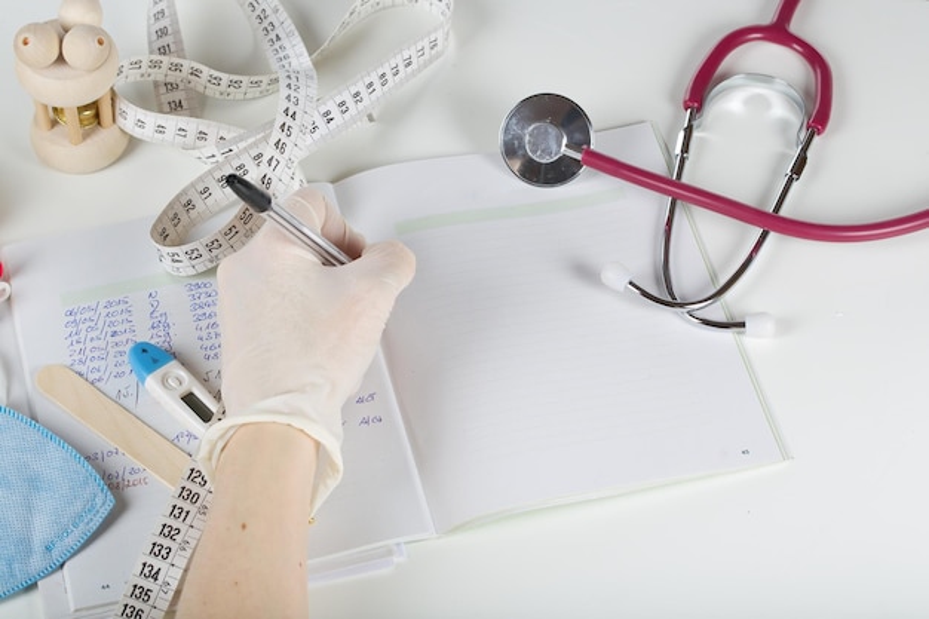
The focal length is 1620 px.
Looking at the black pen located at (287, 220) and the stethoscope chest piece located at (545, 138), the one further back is the stethoscope chest piece.
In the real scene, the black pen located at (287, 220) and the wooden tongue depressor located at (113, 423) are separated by 0.14 m, point to point.
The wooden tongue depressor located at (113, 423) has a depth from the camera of 0.76 m.
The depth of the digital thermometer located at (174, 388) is 0.77 m.
